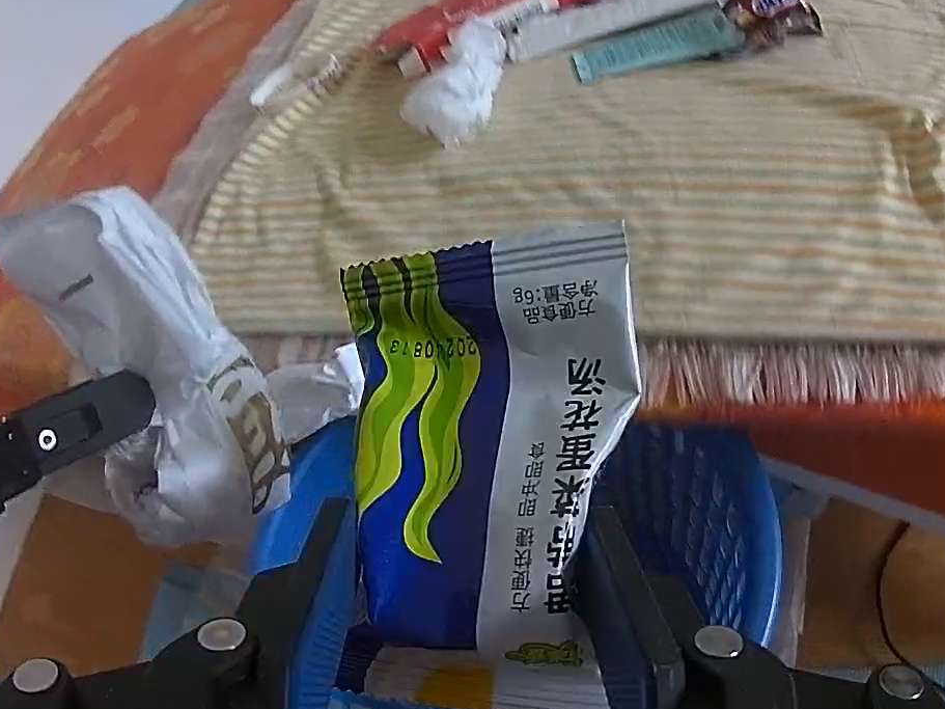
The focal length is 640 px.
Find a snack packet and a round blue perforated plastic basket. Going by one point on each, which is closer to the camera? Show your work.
Snack packet: pixel (499, 356), depth ≈ 12.2 cm
Round blue perforated plastic basket: pixel (690, 492), depth ≈ 33.4 cm
Compare the depths: 12.2 < 33.4
Closer to the camera: snack packet
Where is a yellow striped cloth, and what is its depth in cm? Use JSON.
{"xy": [885, 179], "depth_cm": 23.6}
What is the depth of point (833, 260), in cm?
22.8
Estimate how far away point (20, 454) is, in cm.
12.8
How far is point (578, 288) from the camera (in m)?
0.115
